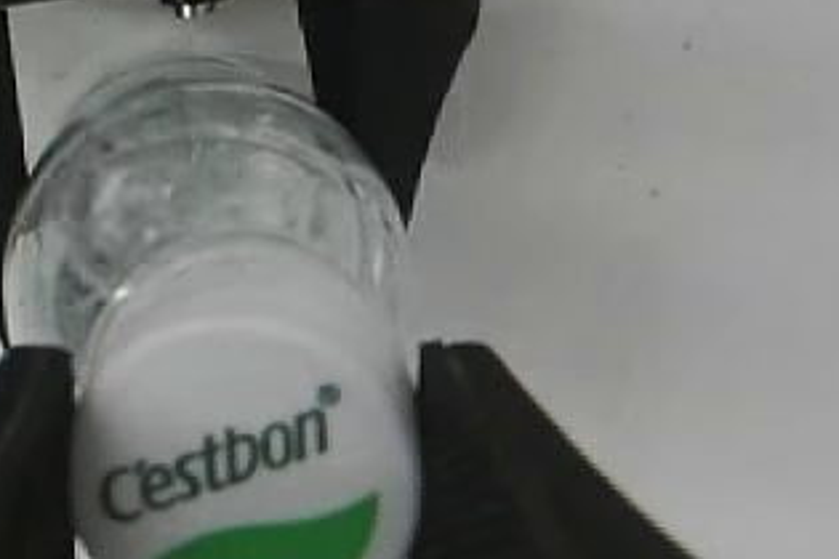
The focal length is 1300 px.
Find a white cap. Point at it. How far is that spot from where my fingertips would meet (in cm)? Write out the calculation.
Where the fingertips would meet: pixel (249, 445), depth: about 12.1 cm
White cap: pixel (246, 472), depth: about 10.6 cm
Ahead = object depth - fingertip depth = 10.6 - 12.1 = -1.5 cm
Right of the fingertips: about 0.0 cm
Down from the fingertips: about -0.1 cm
Distance = sqrt(ahead^2 + right^2 + down^2) = sqrt((-1.5)^2 + 0.0^2 + (-0.1)^2) = 1.5 cm
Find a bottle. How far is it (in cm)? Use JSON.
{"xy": [270, 405], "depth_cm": 10.4}
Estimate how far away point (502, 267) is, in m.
0.300
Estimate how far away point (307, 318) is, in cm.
10.4
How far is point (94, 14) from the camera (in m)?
0.286
